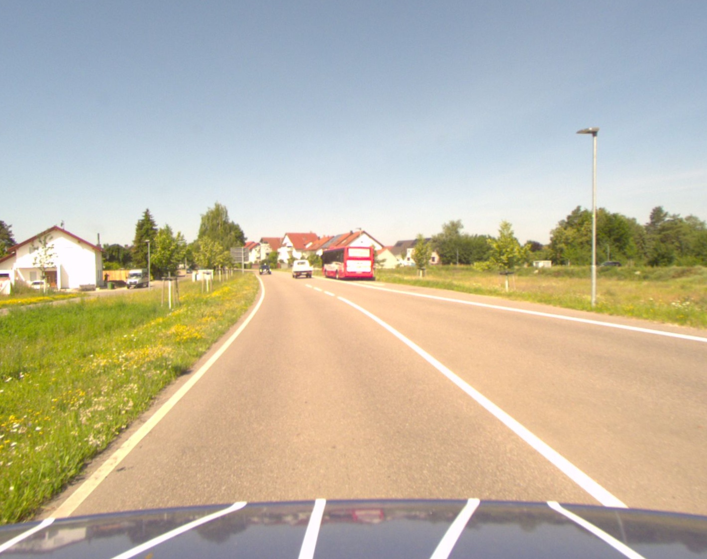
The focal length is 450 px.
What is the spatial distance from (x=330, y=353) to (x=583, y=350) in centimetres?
451

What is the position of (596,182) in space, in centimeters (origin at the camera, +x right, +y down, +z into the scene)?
(685, -274, 1339)

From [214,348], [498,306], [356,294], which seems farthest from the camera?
[356,294]

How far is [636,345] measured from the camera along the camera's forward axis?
28.0 feet

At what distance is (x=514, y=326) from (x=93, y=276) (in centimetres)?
6093

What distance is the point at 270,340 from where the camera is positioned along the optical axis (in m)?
10.3

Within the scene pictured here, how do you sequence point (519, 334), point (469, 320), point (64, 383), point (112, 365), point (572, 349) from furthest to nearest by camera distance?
point (469, 320) → point (519, 334) → point (572, 349) → point (112, 365) → point (64, 383)

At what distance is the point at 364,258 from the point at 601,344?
30023mm

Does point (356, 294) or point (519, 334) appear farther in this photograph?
point (356, 294)

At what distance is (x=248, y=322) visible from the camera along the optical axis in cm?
1369

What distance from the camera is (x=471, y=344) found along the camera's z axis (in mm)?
9118

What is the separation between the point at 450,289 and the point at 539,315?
41.5 ft

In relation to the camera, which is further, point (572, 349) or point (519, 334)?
point (519, 334)

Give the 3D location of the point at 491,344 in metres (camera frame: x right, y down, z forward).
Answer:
(2.65, 1.26, 9.07)

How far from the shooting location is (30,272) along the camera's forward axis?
55049mm

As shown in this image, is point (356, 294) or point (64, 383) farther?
point (356, 294)

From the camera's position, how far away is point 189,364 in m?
7.85

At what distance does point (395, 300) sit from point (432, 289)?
7141mm

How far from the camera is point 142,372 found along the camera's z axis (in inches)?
256

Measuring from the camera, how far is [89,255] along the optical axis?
57919mm

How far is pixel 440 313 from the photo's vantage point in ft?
46.2

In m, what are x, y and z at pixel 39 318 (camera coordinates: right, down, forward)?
(-12.72, 1.59, 17.39)

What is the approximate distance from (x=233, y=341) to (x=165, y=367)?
362 centimetres
